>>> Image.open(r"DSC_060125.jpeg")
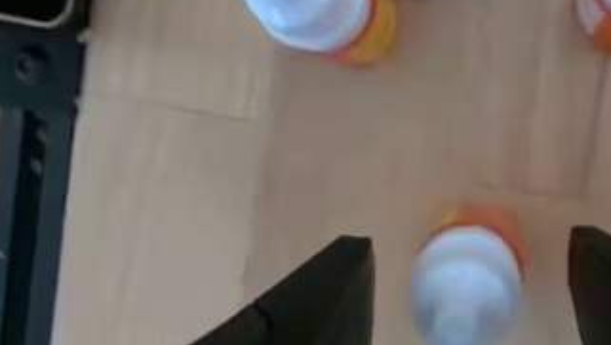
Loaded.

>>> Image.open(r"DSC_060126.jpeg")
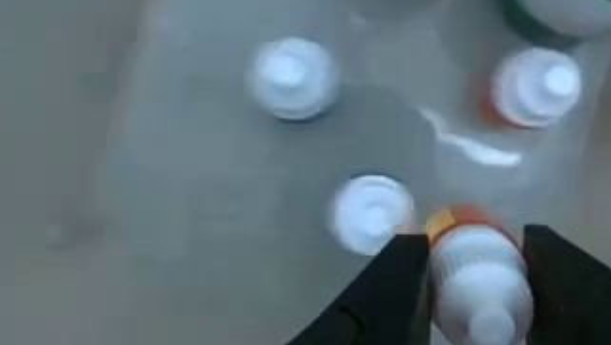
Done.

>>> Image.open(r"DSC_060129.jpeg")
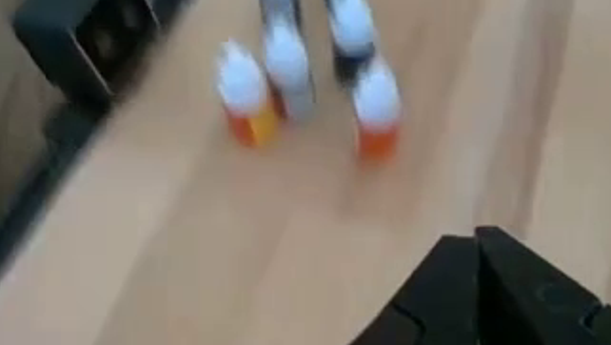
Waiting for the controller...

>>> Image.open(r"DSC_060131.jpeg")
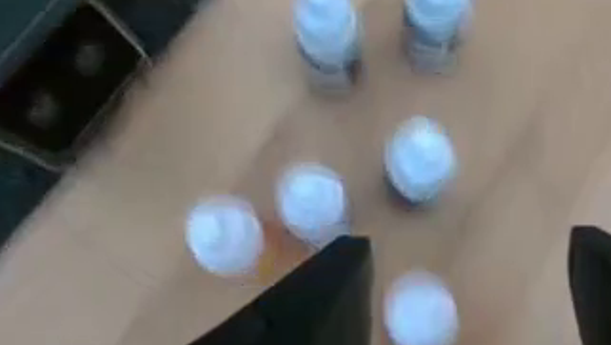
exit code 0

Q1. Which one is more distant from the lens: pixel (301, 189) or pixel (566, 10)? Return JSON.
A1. {"result": "pixel (566, 10)"}

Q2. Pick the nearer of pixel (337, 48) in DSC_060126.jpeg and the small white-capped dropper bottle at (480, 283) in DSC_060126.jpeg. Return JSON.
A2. {"result": "small white-capped dropper bottle at (480, 283) in DSC_060126.jpeg"}

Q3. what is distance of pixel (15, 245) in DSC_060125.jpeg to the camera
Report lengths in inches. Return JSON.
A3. {"result_in": 6}

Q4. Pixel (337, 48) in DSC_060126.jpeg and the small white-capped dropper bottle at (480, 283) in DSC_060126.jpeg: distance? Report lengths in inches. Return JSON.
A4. {"result_in": 4}

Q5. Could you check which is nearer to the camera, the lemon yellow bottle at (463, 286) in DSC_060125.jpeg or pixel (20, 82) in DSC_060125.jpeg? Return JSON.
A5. {"result": "lemon yellow bottle at (463, 286) in DSC_060125.jpeg"}

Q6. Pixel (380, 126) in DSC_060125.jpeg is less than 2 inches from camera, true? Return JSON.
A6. {"result": false}

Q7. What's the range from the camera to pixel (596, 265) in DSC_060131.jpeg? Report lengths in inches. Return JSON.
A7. {"result_in": 3}

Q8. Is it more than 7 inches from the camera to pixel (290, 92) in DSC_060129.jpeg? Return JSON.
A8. {"result": true}

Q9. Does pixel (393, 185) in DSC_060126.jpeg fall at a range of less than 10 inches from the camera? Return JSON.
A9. {"result": true}

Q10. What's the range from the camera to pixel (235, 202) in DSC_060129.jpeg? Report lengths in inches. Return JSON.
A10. {"result_in": 10}

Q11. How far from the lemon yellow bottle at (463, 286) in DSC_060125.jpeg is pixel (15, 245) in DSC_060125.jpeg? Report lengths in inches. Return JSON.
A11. {"result_in": 4}

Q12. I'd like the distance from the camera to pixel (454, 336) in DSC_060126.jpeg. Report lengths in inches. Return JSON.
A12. {"result_in": 3}

